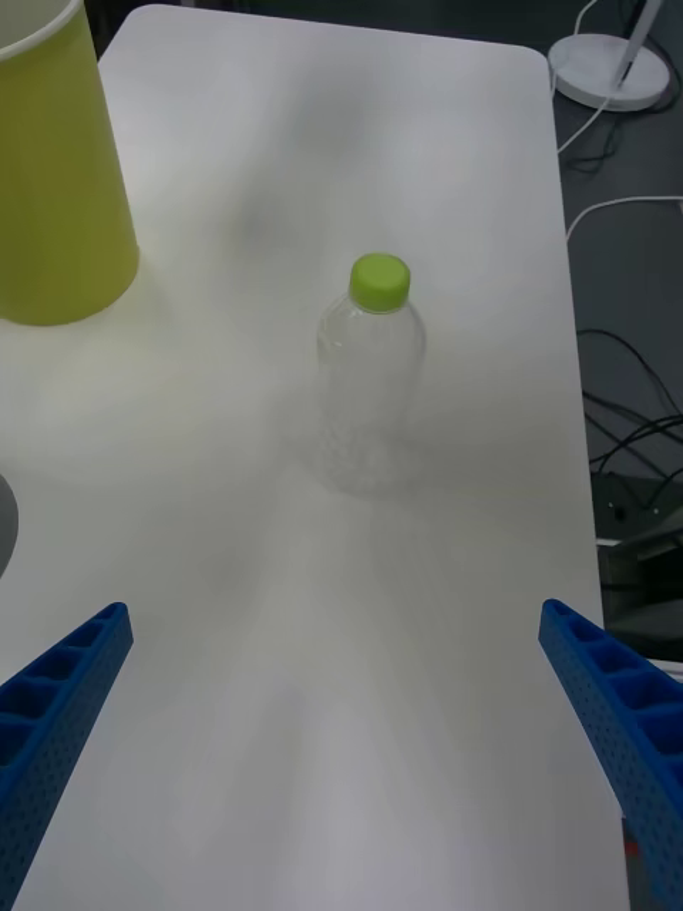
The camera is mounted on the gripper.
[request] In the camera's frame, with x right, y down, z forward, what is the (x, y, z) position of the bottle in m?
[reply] (0.017, -0.059, 0.311)
